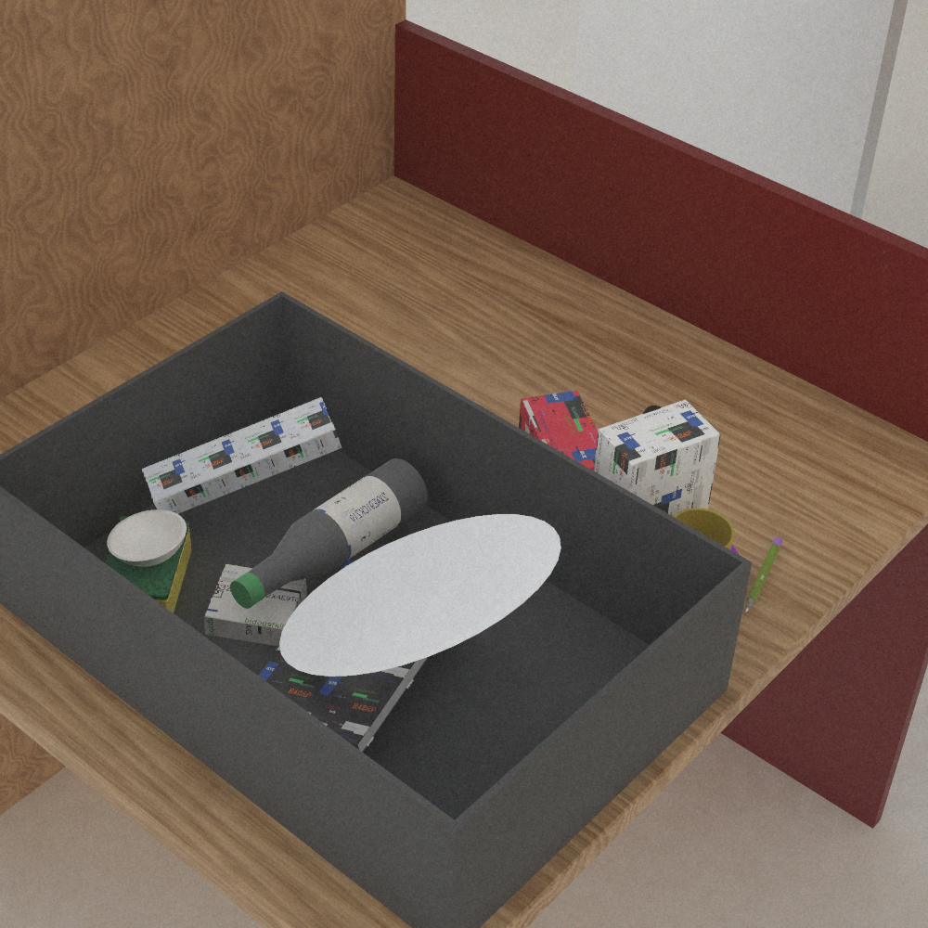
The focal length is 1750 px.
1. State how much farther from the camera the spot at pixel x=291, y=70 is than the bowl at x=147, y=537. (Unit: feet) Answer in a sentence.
Relative to the bowl at x=147, y=537, the spot at pixel x=291, y=70 is further back by 1.2 feet.
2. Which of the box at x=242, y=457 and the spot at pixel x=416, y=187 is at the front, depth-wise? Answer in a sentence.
In this photo, of the box at x=242, y=457 and the spot at pixel x=416, y=187, the one closer to the camera is the box at x=242, y=457.
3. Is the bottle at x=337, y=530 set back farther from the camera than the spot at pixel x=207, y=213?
no
